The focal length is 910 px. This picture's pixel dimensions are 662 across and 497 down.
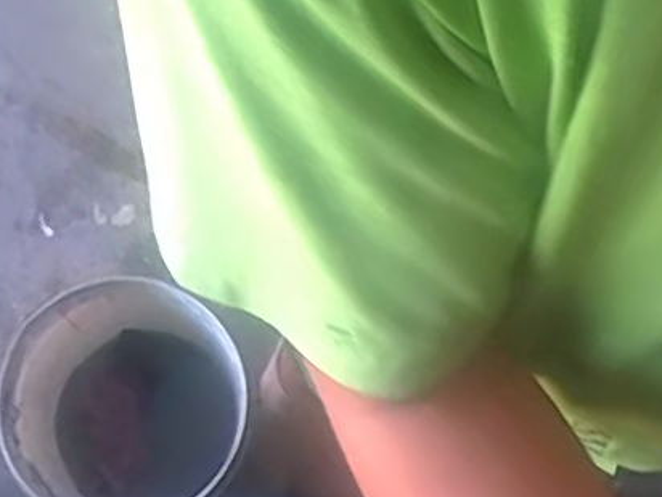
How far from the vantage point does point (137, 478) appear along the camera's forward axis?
4.092 feet

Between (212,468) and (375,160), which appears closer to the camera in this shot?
(375,160)

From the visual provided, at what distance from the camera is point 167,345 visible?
4.349ft

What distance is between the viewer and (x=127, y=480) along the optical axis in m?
1.239

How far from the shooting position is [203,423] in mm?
1311

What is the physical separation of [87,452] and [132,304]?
0.212 meters

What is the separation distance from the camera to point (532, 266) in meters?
0.309

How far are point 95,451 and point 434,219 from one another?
3.487 feet

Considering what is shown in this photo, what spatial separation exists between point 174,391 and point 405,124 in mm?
1120

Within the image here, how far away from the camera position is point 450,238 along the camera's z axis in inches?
10.69

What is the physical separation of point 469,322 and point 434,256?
52 mm

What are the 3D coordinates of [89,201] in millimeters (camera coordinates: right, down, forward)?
(-412, -79, 1524)

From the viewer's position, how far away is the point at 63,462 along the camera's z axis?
3.912 feet

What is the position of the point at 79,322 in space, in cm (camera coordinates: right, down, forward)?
(-34.1, 10.0, 121.1)

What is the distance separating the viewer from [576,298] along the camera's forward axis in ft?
1.079

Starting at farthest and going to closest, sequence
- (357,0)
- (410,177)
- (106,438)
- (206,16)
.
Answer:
(106,438)
(410,177)
(206,16)
(357,0)

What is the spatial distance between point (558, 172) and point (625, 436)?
9.23 inches

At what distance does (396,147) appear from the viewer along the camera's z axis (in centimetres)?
24.5

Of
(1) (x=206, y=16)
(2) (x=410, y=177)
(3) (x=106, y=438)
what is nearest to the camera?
(1) (x=206, y=16)

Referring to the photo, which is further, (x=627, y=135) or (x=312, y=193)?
(x=312, y=193)

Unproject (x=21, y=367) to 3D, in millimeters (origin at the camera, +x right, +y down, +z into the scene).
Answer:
(-394, 152, 1136)

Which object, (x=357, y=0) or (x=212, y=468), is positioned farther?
(x=212, y=468)

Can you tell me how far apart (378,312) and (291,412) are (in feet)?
3.516
